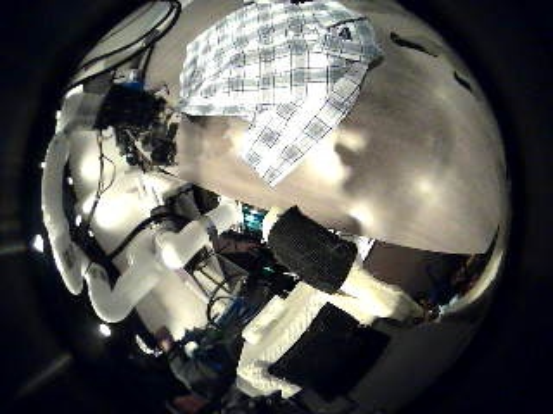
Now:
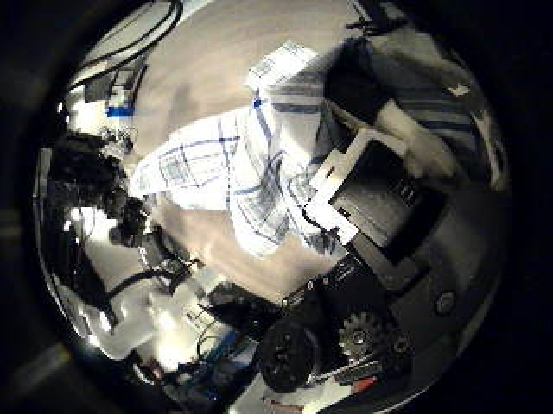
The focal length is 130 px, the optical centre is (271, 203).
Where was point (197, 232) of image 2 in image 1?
[213, 153]
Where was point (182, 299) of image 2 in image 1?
[192, 232]
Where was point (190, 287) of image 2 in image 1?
[202, 224]
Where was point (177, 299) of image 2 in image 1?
[186, 232]
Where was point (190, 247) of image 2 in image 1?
[205, 179]
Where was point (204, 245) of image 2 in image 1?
[219, 167]
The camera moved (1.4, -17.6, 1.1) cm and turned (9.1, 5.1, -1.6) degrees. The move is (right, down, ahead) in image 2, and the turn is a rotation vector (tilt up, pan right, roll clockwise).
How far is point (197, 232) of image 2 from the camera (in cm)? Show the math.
Same point in image 1: (213, 153)
Lens distortion: too large to triangulate
Estimated depth ≈ 33.8 cm
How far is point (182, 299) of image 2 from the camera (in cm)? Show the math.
Same point in image 1: (192, 232)
Lens distortion: too large to triangulate
Estimated depth ≈ 31.4 cm
